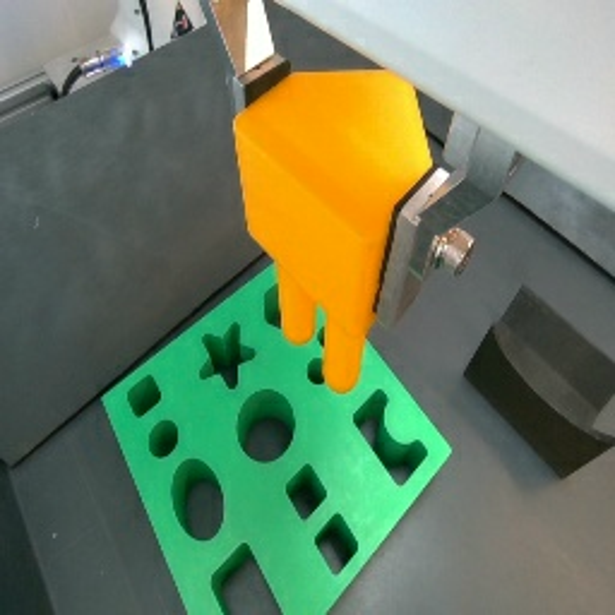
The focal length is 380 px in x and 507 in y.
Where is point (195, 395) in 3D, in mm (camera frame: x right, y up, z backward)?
(-98, -60, -352)

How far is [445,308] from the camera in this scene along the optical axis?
1.511ft

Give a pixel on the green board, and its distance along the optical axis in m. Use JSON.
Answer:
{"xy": [265, 469], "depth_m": 0.324}

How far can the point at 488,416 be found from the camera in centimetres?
40.1

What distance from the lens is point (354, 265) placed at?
4.62 inches

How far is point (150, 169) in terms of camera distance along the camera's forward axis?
40.8 centimetres

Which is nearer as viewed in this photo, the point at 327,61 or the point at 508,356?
the point at 508,356

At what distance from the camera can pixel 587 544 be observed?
0.347 metres

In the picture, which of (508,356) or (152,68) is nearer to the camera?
(508,356)

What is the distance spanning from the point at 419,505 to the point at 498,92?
0.351 metres

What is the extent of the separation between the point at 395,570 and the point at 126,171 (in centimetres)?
39.8

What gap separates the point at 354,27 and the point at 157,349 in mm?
402

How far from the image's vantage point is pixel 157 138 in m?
0.409

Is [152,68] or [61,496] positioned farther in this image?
[152,68]

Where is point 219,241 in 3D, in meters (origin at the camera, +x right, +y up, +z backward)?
(-0.097, 0.062, -0.453)

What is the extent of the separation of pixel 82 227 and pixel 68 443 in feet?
0.546

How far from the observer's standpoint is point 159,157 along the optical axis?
0.412 meters

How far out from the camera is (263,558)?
11.56 inches
